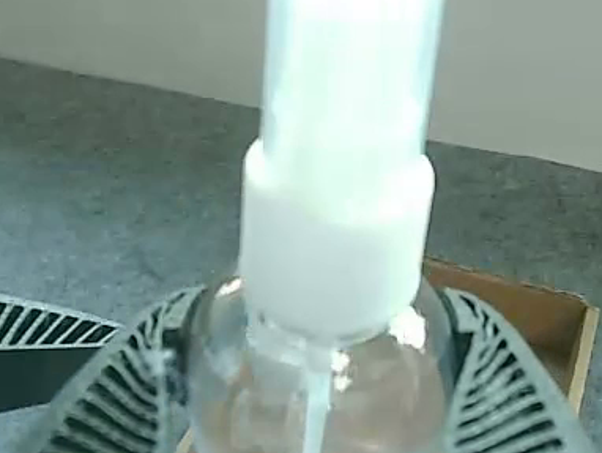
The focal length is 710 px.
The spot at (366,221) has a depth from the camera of 9.7 cm.
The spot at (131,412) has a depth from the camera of 9.7 cm.
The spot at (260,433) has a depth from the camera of 10.8 cm.
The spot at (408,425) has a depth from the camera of 10.7 cm.
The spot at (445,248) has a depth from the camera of 44.7 cm.
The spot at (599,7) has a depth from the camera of 41.6 cm.
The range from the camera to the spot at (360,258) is 9.9 cm.
